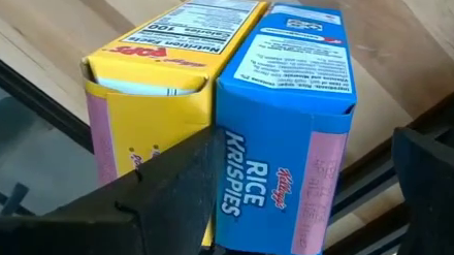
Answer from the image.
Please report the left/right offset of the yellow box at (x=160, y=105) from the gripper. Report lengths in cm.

Around 4.5cm left.

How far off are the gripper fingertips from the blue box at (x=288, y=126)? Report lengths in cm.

The fingertips are 1.2cm from the blue box at (x=288, y=126).

